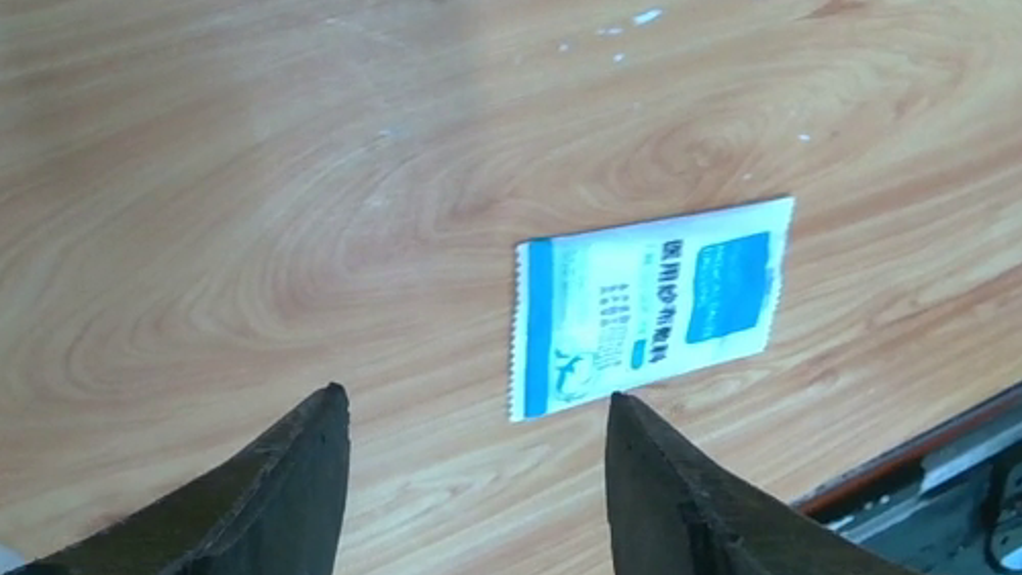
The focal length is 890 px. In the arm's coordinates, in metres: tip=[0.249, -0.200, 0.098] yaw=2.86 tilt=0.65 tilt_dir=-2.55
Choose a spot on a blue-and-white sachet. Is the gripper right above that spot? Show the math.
Blue-and-white sachet: at (648, 305)
Where the gripper would land: (315, 245)
Offset right in the image: about 0.107 m
Offset up in the image: about -0.037 m
Image right, in the arm's axes = (cos(yaw), sin(yaw)) = (cos(2.86), sin(2.86)) = (-0.961, 0.278)
Image up, in the arm's axes = (-sin(yaw), cos(yaw)) = (-0.278, -0.961)
Move = offset right * image right + offset up * image up = 0.107 * (-0.961, 0.278) + (-0.037) * (-0.278, -0.961) = (-0.093, 0.065) m
Goal = tip + move = (0.249, -0.200) + (-0.093, 0.065) = (0.156, -0.135) m
Length of the move = sqrt((-0.093)^2 + 0.065^2) = 0.113 m
Lined up (within 0.02 m)? 0.113 >= 0.02, so no
